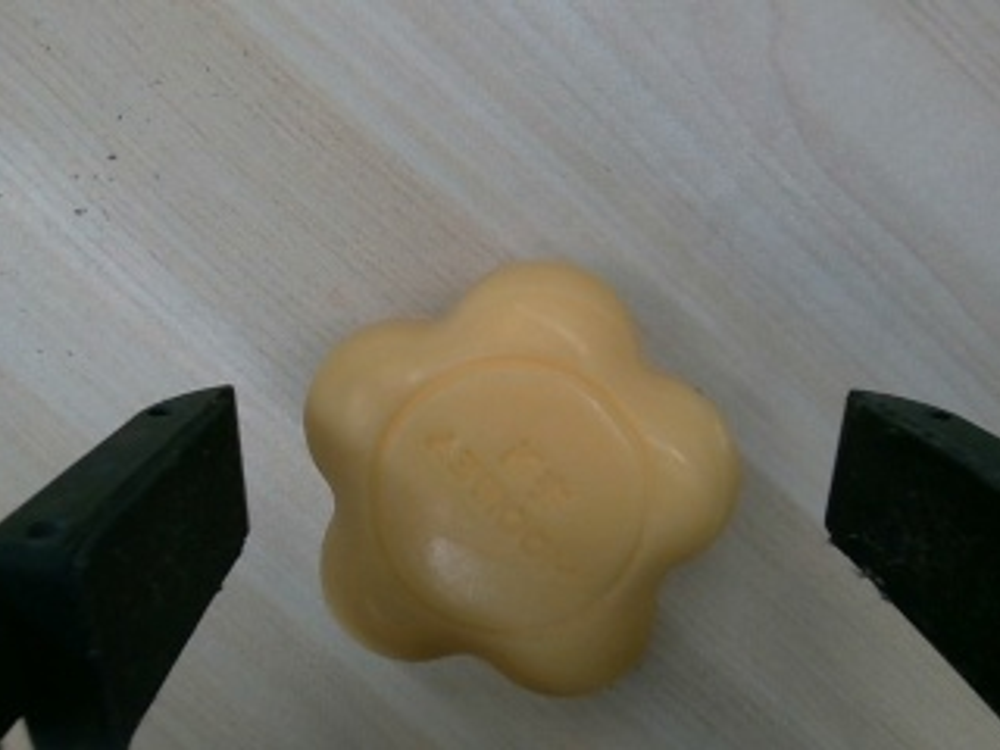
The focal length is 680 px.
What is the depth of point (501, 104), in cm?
12.5
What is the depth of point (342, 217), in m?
0.128
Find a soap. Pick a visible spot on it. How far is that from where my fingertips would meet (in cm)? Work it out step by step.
Where the fingertips would meet: at (530, 414), depth ≈ 11.2 cm
Soap: at (520, 476), depth ≈ 9.4 cm
Ahead = object depth - fingertip depth = 9.4 - 11.2 = -1.8 cm
Right of the fingertips ≈ -0.3 cm
Down from the fingertips ≈ 0.8 cm
Straight-line distance = sqrt(ahead^2 + right^2 + down^2) = sqrt((-1.8)^2 + (-0.3)^2 + 0.8^2) = 2.0 cm
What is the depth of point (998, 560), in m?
0.068
